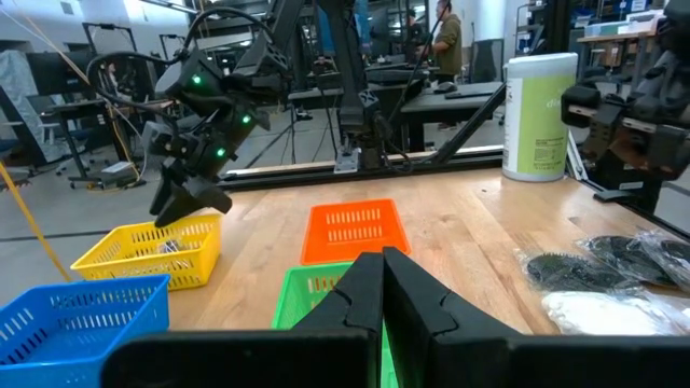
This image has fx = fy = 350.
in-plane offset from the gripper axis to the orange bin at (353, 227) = 0.4 centimeters left; 15.1 centimeters down.
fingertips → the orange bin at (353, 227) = 38.0 centimeters.
